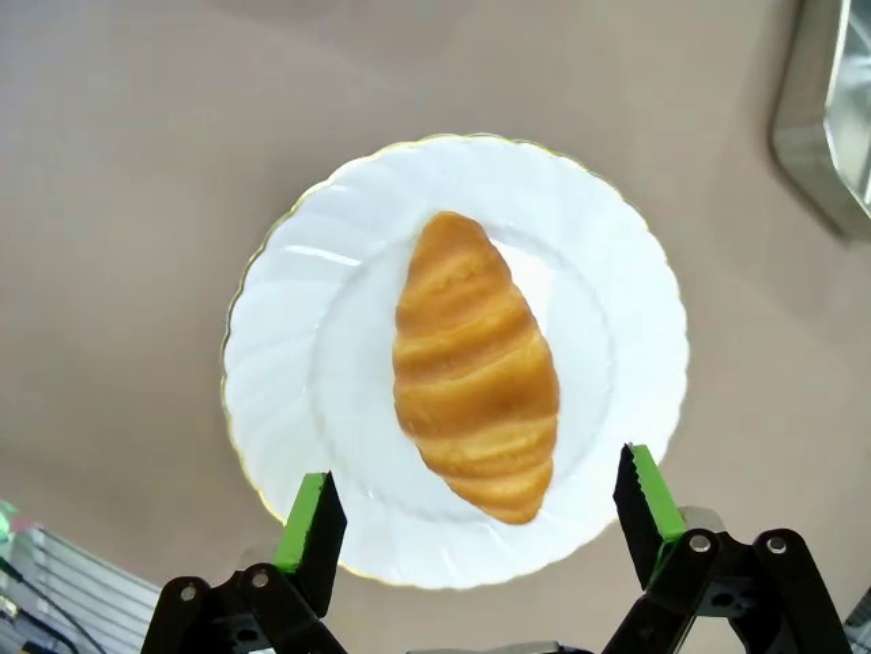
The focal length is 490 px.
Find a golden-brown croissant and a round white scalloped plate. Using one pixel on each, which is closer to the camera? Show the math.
Golden-brown croissant: pixel (477, 388), depth: about 18.8 cm
Round white scalloped plate: pixel (306, 388), depth: about 21.7 cm
Comparison: 18.8 < 21.7
Answer: golden-brown croissant
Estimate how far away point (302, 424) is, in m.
0.220
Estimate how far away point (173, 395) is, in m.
0.219
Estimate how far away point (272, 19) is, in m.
0.184
